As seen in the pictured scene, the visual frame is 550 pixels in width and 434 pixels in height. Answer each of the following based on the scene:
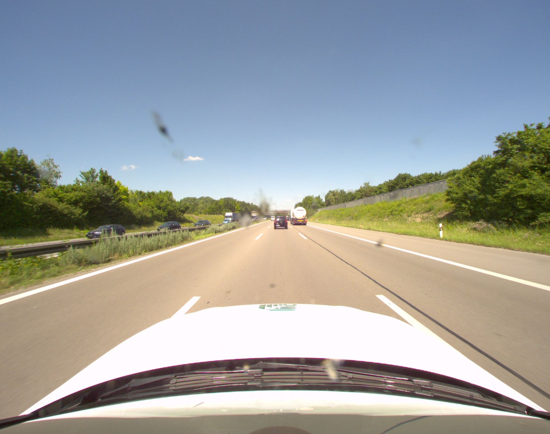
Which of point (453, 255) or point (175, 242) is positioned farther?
point (175, 242)

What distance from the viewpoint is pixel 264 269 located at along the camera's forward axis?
22.7 ft

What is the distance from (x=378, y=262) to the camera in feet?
24.9

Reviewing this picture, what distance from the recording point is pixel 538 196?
41.5ft

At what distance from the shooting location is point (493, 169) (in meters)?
15.2

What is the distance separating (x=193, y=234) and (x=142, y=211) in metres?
41.3

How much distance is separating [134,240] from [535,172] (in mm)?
21615

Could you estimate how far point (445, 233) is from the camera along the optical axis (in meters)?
17.2

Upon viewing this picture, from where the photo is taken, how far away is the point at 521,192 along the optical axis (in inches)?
512

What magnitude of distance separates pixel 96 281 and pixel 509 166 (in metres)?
22.6

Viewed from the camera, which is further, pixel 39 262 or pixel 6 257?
pixel 39 262

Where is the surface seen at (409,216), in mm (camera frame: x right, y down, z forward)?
(15843, -36, 27463)

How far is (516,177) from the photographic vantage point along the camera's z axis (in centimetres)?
1385

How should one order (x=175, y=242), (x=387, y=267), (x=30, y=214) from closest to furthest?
1. (x=387, y=267)
2. (x=175, y=242)
3. (x=30, y=214)

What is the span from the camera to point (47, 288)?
207 inches

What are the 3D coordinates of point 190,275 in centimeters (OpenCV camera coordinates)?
(-224, 154, 619)

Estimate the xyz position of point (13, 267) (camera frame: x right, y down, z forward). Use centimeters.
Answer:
(-698, 132, 623)

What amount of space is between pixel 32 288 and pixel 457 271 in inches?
414

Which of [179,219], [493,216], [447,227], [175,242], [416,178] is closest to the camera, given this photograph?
[175,242]

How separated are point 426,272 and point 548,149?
46.6ft

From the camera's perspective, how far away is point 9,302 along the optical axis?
175 inches

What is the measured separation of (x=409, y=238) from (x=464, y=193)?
655cm

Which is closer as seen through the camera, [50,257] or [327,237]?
[50,257]
